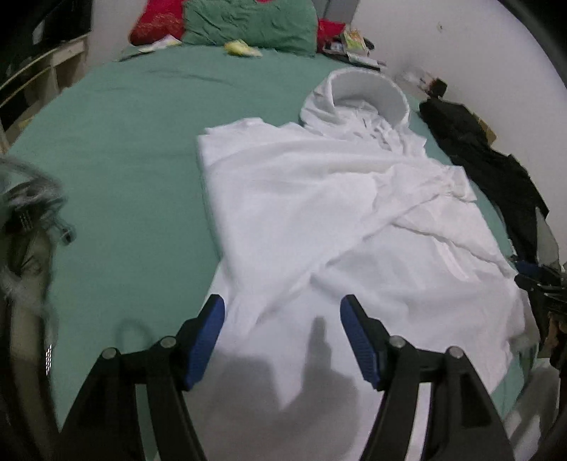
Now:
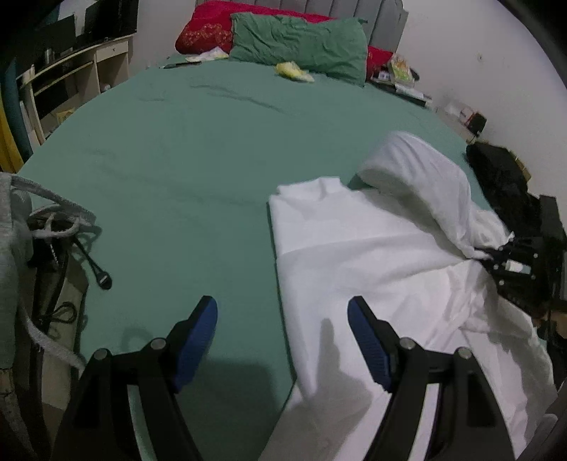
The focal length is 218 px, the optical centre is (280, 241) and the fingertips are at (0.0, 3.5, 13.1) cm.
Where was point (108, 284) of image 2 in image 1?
[70, 239]
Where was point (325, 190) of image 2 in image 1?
[245, 125]
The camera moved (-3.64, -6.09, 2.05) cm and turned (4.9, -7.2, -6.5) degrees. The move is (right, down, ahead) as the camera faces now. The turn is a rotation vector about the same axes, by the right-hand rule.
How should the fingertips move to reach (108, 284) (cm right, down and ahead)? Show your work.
Same point in image 1: (70, 239)
Lens distortion: too large to triangulate
Estimated depth ≈ 13.7 cm
Right of the camera ≈ -14.3 cm
Down from the camera ≈ 3.6 cm
From the fingertips = (right, down, depth) − fingertips = (-14.3, 3.6, 13.7) − (0.0, 3.5, 13.1) = (-14.3, 0.1, 0.6) cm
Would closing now pinch that exact spot? no
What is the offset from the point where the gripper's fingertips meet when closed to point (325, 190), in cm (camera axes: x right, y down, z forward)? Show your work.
Same point in image 1: (245, 125)
Lens distortion: too large to triangulate
Estimated depth ≈ 23.9 cm
Right of the camera ≈ 5.1 cm
Down from the camera ≈ -5.7 cm
From the fingertips = (right, down, depth) − fingertips = (5.1, -5.7, 23.9) − (0.0, 3.5, 13.1) = (5.1, -9.2, 10.8) cm
Would closing now pinch that exact spot? no
